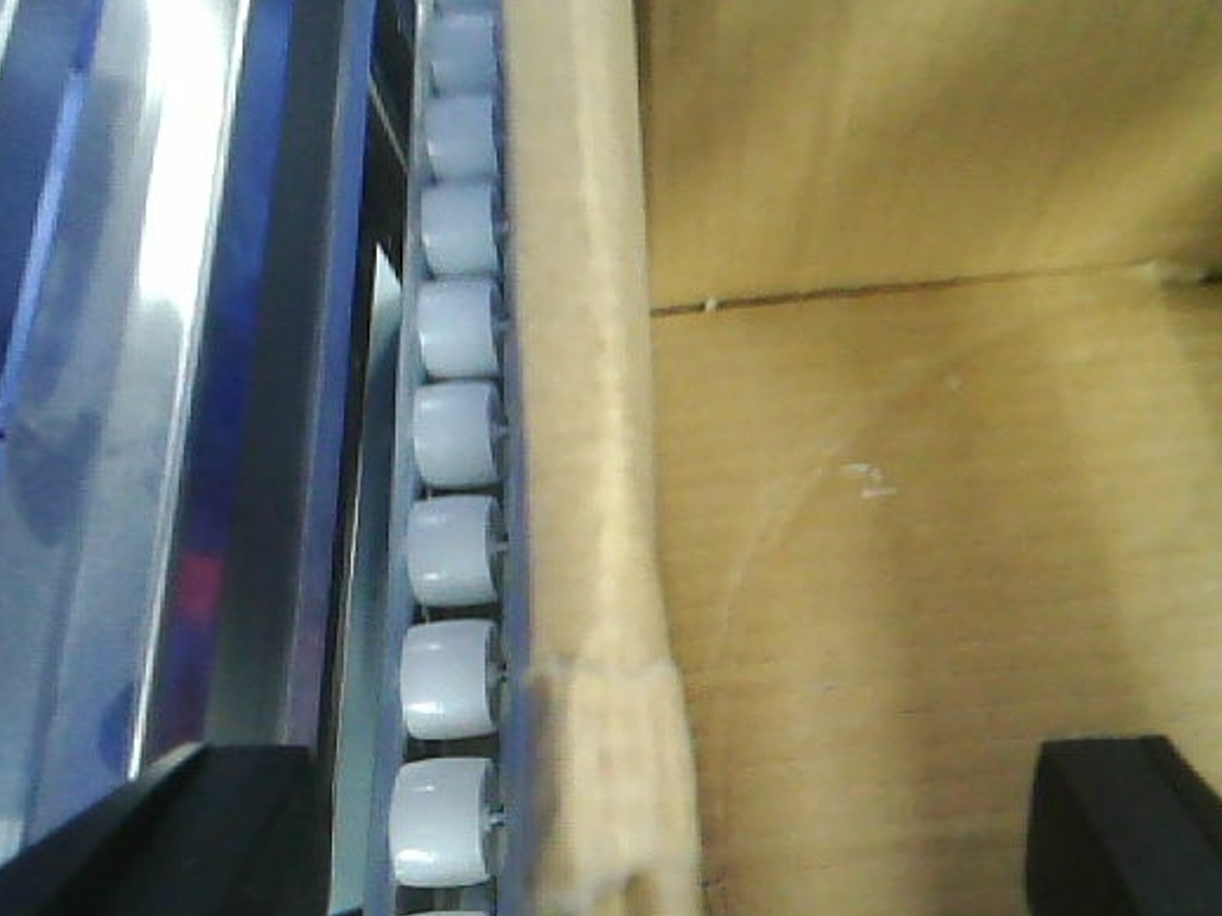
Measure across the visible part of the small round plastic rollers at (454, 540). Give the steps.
True span ≈ 3.0 cm
Opposite edges: (454, 495), (454, 606)
Apparent span = 606 − 495 = 111 px
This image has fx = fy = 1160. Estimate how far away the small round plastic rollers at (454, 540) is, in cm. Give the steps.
Depth = focal length × true span ÷ apparent span = 1160 × 3.0 ÷ 111 = 31.4 cm
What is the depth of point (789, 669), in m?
0.29
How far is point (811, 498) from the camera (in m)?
0.31
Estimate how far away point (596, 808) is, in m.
0.09
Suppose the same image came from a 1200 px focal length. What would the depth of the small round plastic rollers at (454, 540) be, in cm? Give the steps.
Depth = focal length × true span ÷ apparent span = 1200 × 3.0 ÷ 111 = 32.4 cm
